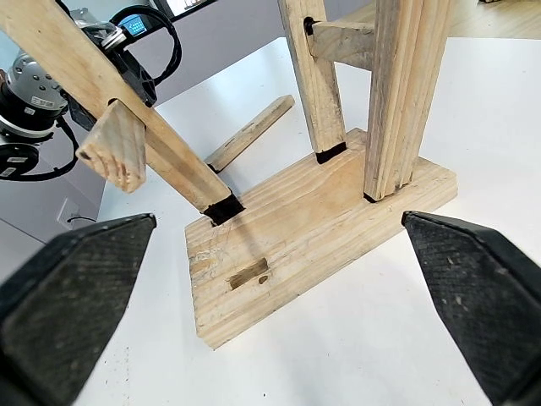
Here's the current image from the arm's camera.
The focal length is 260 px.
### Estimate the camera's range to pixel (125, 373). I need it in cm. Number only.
21.8

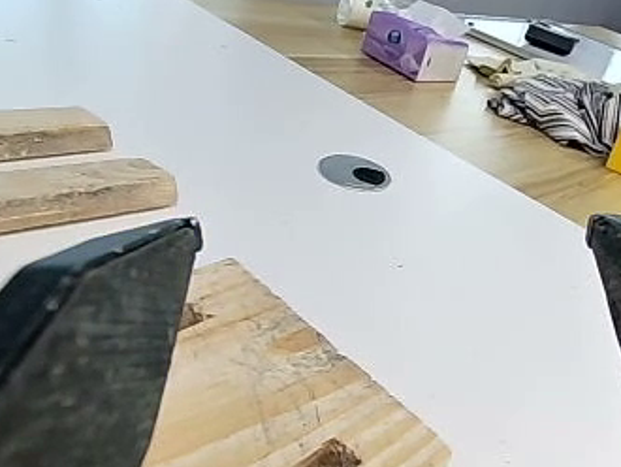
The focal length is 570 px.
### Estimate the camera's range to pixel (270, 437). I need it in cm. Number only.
19.3

